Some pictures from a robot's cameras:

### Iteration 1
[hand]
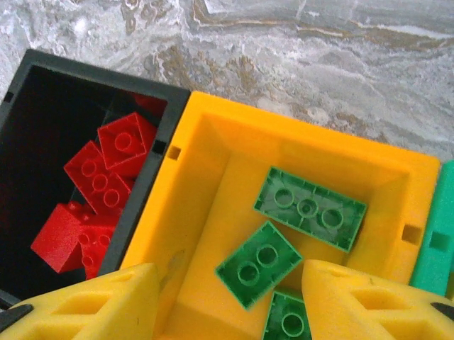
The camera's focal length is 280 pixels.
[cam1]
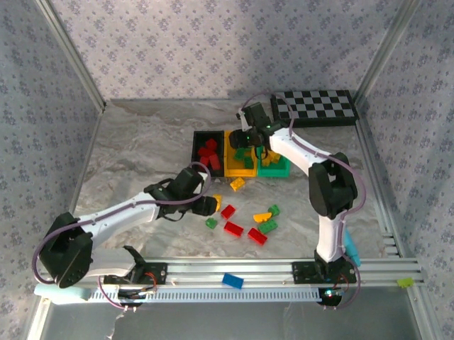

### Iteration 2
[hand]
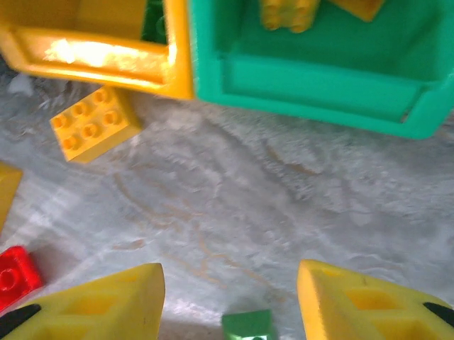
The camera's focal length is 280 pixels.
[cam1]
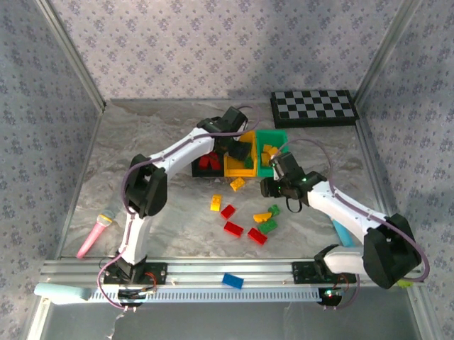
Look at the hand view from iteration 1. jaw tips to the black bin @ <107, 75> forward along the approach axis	3.9 inches
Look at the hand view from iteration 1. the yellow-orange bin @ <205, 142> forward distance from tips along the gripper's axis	3.2 inches
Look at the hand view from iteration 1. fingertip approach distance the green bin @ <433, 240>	0.7 inches
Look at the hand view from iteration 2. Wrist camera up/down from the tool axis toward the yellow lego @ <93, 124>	Up
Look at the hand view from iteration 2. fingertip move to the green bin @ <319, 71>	1.6 inches to the right, then 2.3 inches up, then 2.6 inches forward
